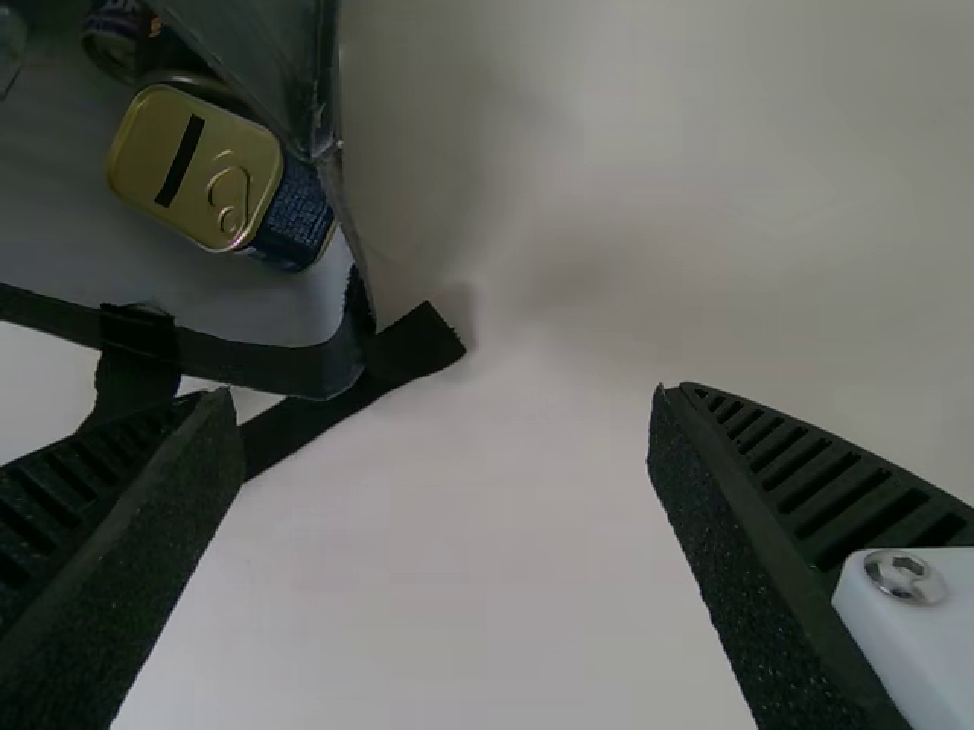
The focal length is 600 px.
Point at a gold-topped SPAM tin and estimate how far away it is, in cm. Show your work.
Position in the image: (198, 166)
Edges: (166, 222), (222, 109)
Size in the image = sqrt((222 - 166)^2 + (222 - 109)^2) = 126 px
True size ≈ 5.5 cm
Depth = focal length * true size / size in the image = 600 * 5.5 / 126 = 26.2 cm
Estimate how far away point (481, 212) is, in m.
0.256
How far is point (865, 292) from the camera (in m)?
0.192
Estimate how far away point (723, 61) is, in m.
0.231
